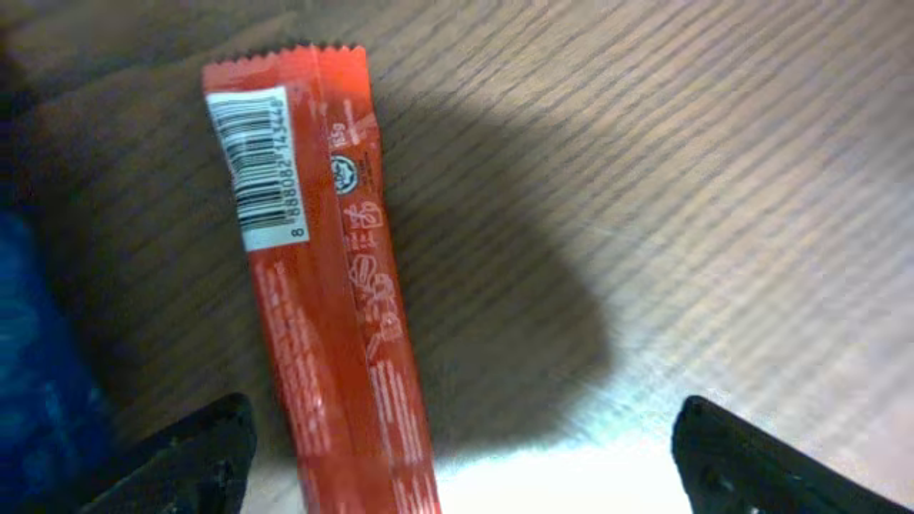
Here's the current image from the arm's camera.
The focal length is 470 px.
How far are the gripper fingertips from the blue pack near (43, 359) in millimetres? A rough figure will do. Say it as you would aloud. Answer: eighty-one millimetres
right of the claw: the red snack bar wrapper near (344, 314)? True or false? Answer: false
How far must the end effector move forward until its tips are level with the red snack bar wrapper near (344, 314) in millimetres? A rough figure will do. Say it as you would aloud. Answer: nine millimetres
